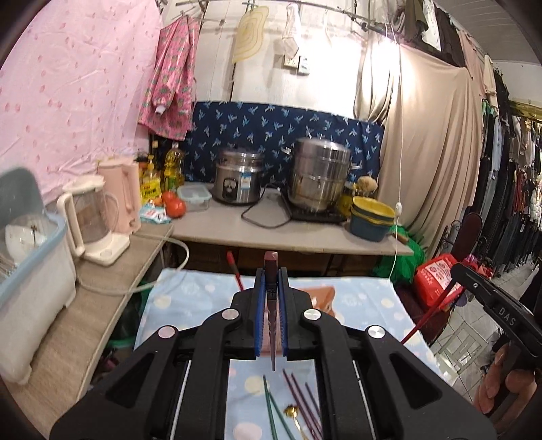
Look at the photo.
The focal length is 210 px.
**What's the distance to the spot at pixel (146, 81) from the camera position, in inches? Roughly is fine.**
roughly 30in

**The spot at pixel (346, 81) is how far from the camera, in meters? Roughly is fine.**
roughly 1.10m

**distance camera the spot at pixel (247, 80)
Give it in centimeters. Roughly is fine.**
roughly 107cm

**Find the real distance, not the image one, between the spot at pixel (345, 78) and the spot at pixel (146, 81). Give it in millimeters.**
roughly 1210mm

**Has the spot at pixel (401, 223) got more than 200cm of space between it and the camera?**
no

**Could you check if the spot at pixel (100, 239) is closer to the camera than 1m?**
yes

